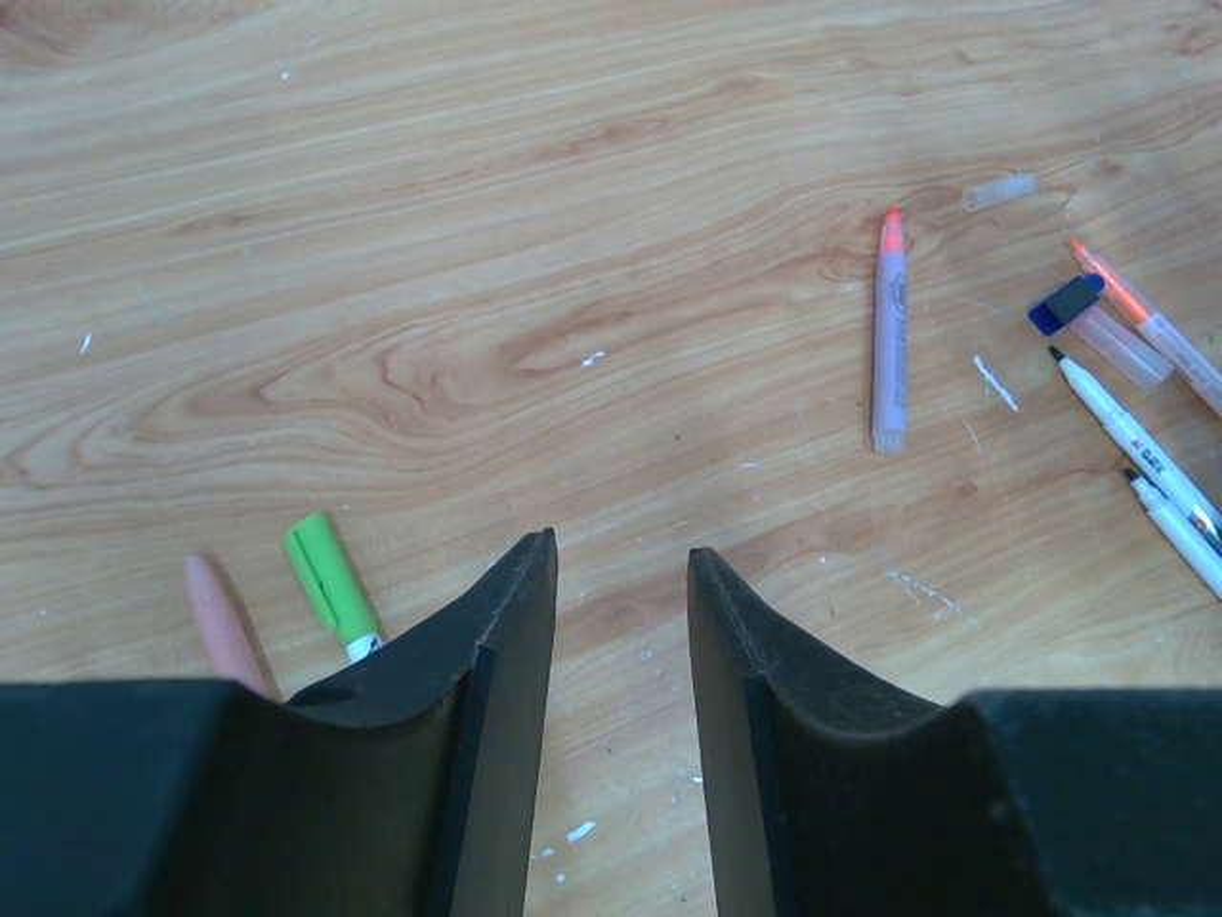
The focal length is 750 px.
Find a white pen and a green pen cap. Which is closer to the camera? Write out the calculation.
White pen: pixel (1186, 539), depth ~ 26.8 cm
Green pen cap: pixel (312, 543), depth ~ 22.0 cm
Depths: 22.0 < 26.8
Closer to the camera: green pen cap
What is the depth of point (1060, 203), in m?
0.321
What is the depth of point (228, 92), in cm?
27.7
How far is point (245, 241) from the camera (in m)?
0.259
